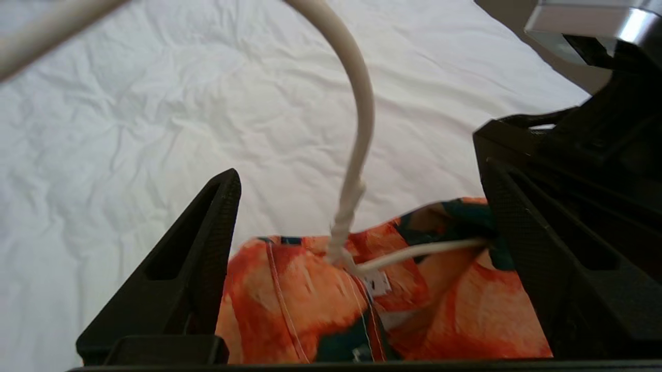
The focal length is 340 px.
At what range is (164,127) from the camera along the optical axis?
522 mm

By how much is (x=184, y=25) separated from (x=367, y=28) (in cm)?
34.2

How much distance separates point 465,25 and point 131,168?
62.0cm

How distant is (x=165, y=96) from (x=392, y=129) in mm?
371

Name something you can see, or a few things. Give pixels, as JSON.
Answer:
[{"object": "shirt", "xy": [310, 300]}, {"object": "cream hanger", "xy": [362, 103]}]

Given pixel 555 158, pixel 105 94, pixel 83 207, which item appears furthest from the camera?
pixel 105 94

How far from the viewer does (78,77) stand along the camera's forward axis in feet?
1.86

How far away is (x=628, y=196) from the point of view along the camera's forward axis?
130 millimetres

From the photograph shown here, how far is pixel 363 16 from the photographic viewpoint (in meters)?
0.63

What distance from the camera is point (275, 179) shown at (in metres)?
0.48

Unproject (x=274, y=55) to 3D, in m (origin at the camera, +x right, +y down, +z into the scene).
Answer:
(-0.098, -0.239, 0.585)

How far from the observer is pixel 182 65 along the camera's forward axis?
578mm

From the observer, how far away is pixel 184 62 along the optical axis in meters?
0.58

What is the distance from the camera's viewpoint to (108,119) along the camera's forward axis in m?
0.53

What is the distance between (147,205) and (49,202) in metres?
0.14

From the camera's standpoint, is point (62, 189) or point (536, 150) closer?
point (536, 150)

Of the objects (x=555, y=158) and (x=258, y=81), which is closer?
(x=555, y=158)

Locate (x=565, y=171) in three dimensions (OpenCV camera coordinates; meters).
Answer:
(0.103, -0.009, 0.146)
